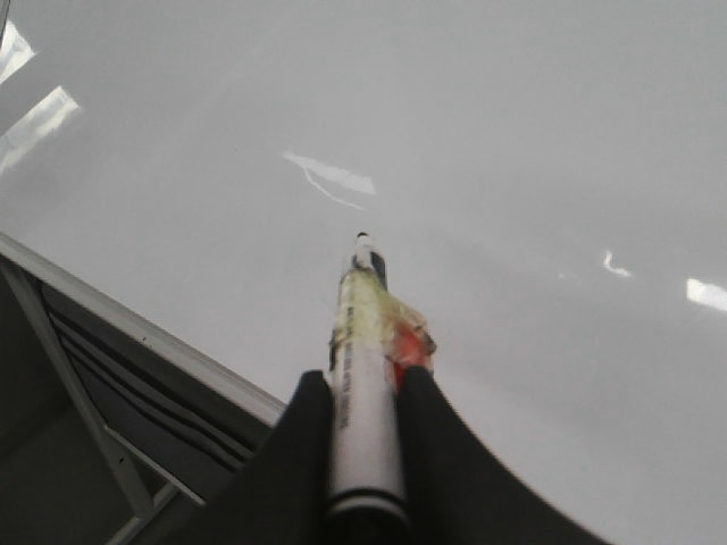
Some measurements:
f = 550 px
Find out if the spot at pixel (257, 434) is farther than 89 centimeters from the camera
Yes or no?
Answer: no
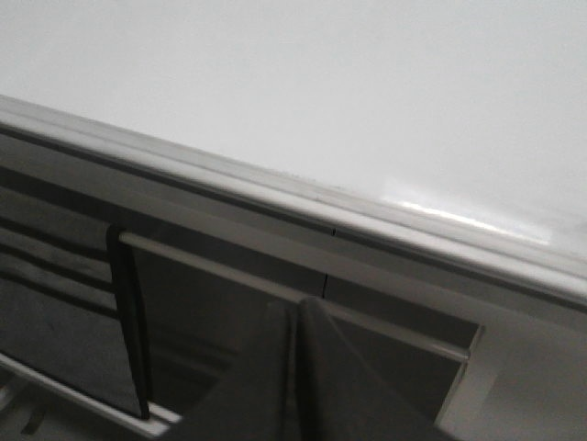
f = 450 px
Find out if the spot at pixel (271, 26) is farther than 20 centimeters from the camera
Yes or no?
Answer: yes
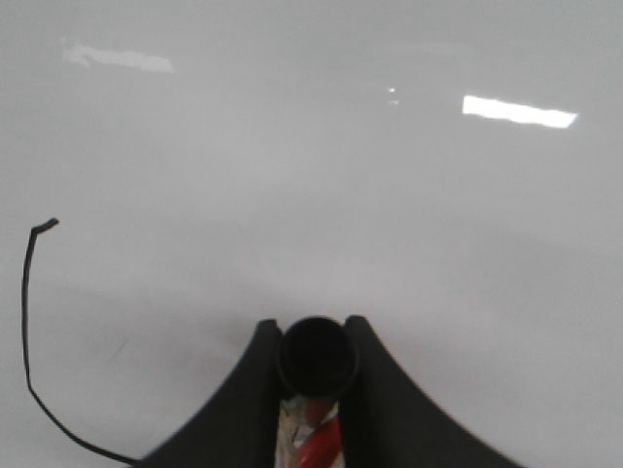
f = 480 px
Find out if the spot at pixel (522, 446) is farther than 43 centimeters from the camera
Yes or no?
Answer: no
